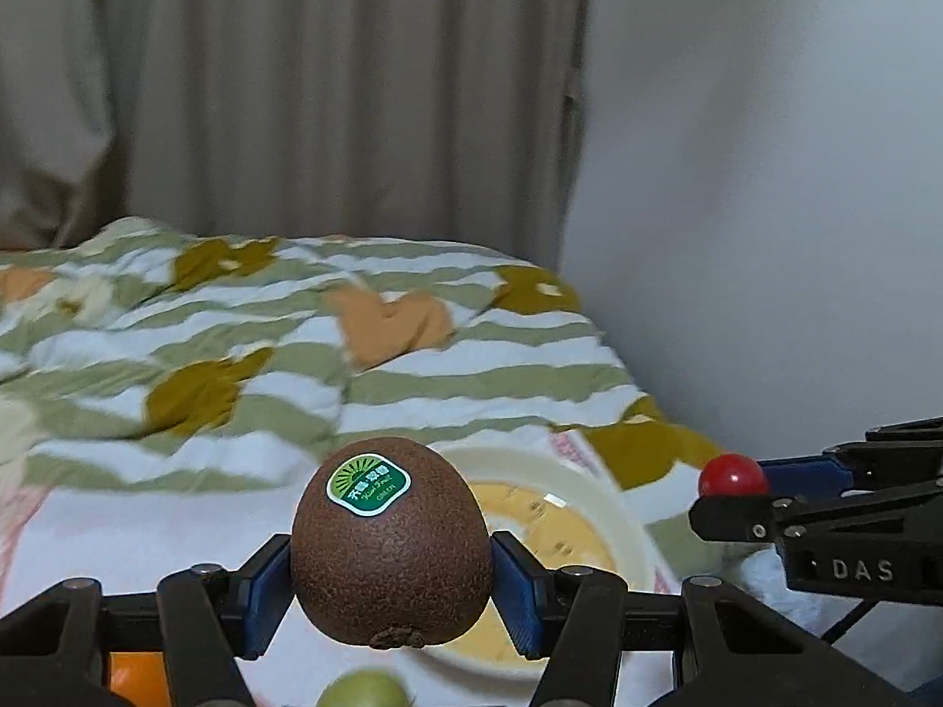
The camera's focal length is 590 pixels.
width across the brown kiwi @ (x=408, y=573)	4.7 cm
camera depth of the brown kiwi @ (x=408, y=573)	12.7 cm
